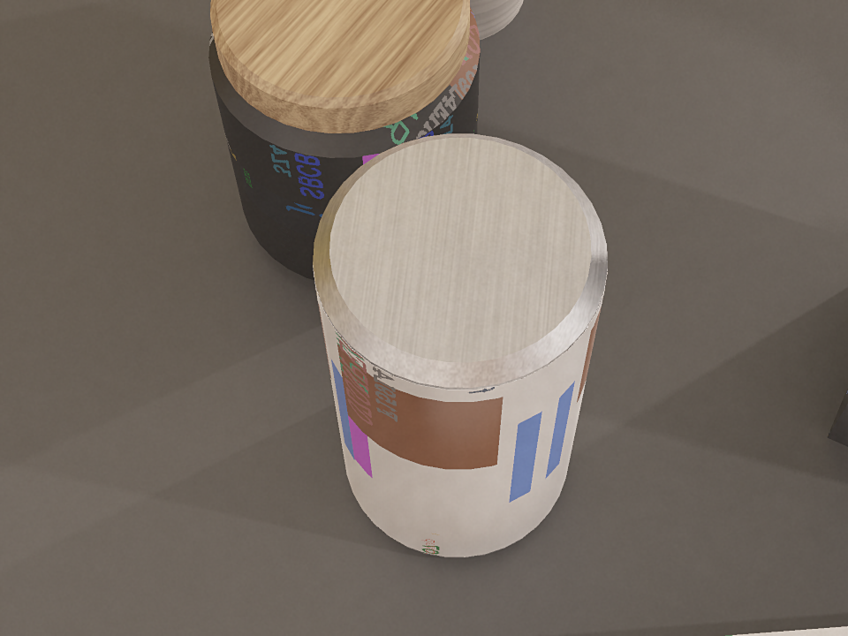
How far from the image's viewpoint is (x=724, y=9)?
0.496 m

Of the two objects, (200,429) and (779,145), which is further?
(779,145)

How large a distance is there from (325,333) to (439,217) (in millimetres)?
38

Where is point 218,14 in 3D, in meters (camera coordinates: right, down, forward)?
(-0.055, -0.081, 0.374)

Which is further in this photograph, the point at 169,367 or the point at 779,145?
the point at 779,145

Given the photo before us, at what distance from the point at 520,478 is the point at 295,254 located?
4.55 inches

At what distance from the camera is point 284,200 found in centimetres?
40.3

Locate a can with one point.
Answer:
[458, 336]

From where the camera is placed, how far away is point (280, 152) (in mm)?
381

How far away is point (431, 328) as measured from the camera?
300 millimetres

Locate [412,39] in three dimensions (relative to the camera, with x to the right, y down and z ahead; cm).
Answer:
(-0.3, -7.3, 36.9)

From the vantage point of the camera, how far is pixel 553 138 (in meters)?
0.471

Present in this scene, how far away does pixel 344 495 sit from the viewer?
41.2 centimetres

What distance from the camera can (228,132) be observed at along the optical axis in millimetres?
401

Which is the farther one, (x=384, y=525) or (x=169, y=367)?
(x=169, y=367)

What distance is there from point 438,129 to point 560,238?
0.084 metres

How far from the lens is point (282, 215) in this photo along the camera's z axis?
0.413m

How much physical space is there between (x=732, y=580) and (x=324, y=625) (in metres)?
0.117
